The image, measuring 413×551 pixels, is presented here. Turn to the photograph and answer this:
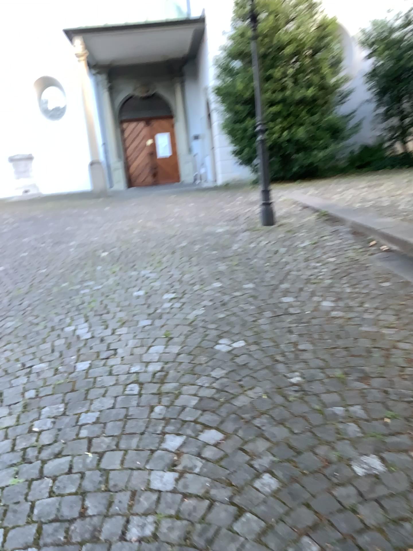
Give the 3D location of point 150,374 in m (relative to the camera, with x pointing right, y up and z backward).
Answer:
(-0.30, -0.57, -2.49)

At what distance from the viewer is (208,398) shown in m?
2.23

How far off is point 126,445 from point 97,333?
1237 mm

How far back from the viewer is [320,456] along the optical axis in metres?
1.78

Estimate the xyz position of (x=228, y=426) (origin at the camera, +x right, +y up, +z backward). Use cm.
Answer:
(10, -69, -201)

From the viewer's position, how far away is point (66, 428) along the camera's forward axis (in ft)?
6.91

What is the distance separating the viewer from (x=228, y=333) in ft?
9.50

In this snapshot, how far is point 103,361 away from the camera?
8.81 feet

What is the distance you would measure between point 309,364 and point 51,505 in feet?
4.66

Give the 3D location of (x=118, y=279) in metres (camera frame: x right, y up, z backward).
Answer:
(-0.80, -0.09, -4.16)

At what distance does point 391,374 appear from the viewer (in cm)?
226

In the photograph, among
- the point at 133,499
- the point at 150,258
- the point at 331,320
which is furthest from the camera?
the point at 150,258

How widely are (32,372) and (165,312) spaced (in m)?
1.01

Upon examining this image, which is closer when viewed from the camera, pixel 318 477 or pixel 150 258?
pixel 318 477

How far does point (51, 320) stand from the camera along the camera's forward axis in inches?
134

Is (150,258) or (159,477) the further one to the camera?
(150,258)

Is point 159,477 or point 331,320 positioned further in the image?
point 331,320

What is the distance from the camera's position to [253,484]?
1.67m

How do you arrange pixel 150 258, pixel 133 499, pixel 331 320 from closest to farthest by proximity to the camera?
pixel 133 499
pixel 331 320
pixel 150 258

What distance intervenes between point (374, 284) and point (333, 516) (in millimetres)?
2289

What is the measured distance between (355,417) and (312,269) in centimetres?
213

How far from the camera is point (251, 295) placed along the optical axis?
138 inches

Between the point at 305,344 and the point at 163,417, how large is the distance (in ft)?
3.26
